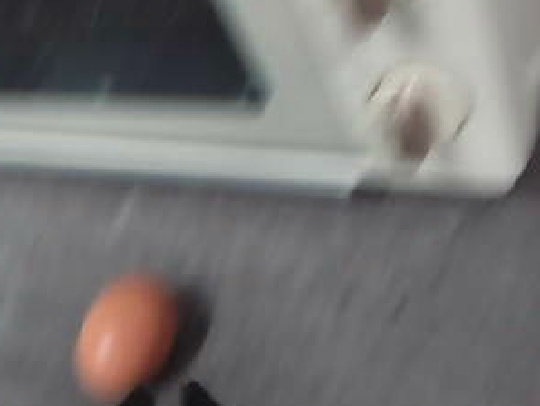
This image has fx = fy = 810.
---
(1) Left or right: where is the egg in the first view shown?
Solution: Left.
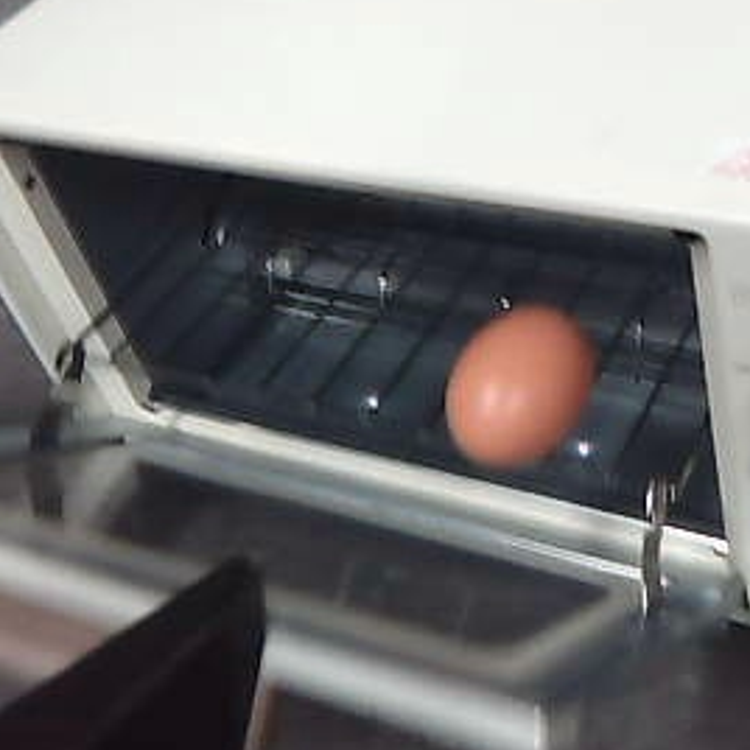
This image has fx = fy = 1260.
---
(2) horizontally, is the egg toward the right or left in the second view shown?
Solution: Right.
